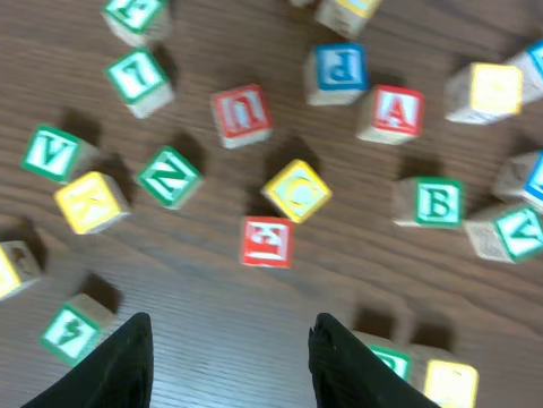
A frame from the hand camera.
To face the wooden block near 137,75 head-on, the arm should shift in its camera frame up.
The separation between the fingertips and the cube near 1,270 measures 8 inches.
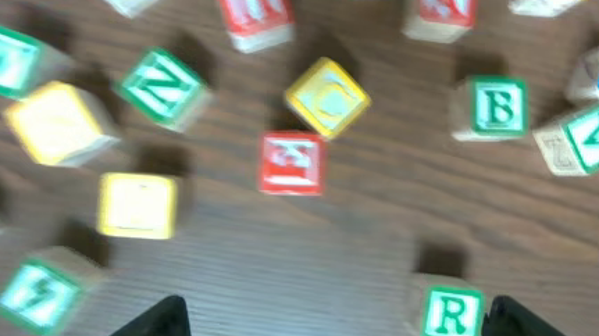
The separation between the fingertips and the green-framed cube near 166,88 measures 6 inches.
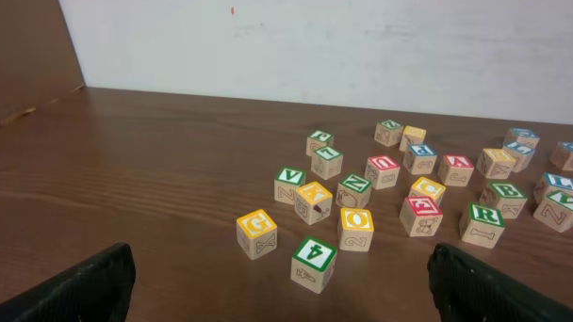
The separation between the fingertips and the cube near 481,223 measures 11 inches.
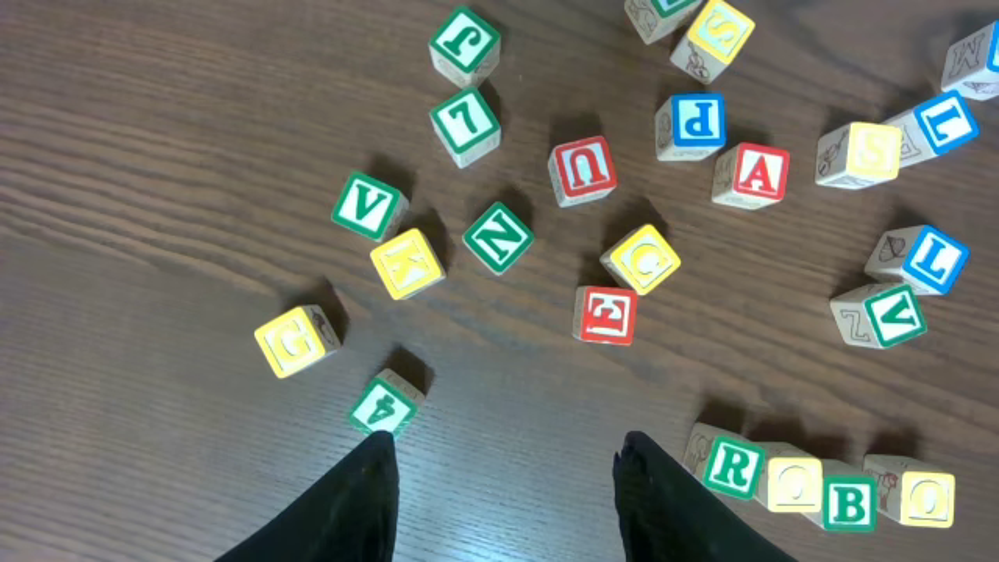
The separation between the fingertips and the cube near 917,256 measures 12 inches.
